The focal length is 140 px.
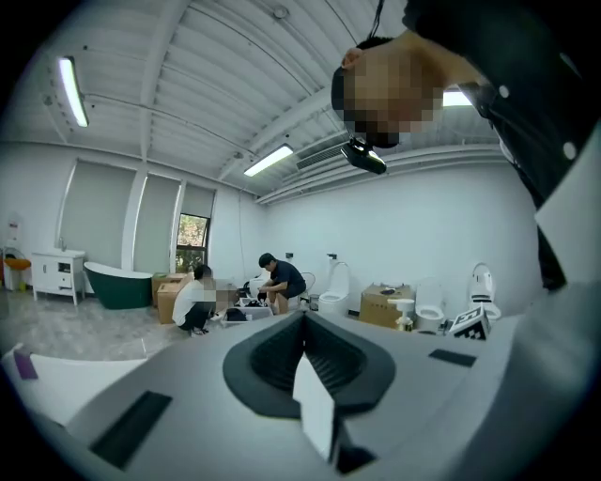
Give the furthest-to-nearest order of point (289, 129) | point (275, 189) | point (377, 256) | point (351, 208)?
point (275, 189) > point (351, 208) > point (377, 256) > point (289, 129)

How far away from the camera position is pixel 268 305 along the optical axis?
2094 millimetres

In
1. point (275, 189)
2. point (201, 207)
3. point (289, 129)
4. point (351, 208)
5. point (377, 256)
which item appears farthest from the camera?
point (275, 189)

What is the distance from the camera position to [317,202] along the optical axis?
3.06 metres

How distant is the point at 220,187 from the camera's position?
3.22m

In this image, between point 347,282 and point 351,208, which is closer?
point 347,282

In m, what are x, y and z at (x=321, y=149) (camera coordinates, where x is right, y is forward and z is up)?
(0.357, 2.153, 1.548)

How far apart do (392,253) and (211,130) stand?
11.402 feet

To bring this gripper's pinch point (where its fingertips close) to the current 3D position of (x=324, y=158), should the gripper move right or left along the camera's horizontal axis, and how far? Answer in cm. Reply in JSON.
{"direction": "right", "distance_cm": 38.0}

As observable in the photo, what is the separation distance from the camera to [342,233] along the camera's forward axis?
2.66 m

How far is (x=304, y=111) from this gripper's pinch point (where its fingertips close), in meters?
1.92

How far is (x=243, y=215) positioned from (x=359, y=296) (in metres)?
3.37

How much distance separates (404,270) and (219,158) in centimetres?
394.6

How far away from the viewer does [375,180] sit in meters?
2.31

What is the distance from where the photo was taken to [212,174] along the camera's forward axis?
2.77m

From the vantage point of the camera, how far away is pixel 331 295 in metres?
2.16

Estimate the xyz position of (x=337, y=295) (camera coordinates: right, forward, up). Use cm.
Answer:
(58.7, 213.4, -86.3)

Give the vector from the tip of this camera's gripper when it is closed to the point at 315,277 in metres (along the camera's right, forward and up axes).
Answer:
(0.275, 2.607, -0.662)

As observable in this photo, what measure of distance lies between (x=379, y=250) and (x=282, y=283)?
1676 mm

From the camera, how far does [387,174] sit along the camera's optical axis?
206.9cm

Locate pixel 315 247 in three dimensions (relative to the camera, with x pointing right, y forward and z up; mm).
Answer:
(310, 3018, -138)

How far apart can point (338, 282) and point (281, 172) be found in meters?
2.55

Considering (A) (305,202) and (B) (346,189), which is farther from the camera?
(A) (305,202)

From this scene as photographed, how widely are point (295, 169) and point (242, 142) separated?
1194 millimetres

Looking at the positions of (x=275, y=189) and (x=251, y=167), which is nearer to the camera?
(x=251, y=167)

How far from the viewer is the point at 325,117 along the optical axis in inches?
59.68

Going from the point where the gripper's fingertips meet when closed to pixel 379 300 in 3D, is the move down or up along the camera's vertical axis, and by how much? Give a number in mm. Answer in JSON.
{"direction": "down", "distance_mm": 614}
